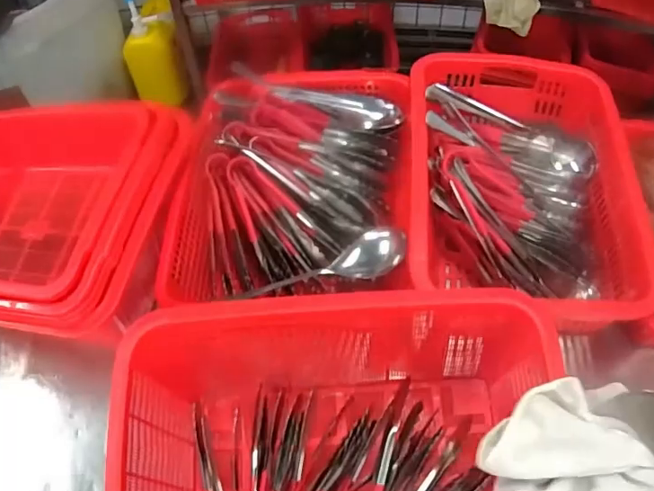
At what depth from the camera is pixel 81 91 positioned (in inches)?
85.58

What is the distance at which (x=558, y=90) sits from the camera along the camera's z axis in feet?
2.813

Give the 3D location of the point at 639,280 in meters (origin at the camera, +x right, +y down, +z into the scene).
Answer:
(0.406, 0.032, 0.643)

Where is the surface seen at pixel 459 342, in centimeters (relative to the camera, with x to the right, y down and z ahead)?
(17.3, 12.6, 69.9)

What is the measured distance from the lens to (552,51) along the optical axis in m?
1.904

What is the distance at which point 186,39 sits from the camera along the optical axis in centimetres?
195.3

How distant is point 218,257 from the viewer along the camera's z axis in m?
0.804

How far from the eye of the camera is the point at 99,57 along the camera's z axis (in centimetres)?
203.2

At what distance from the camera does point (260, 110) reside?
77.1 centimetres

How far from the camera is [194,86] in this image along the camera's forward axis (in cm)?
209.8

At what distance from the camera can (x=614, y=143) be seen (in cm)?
76.0
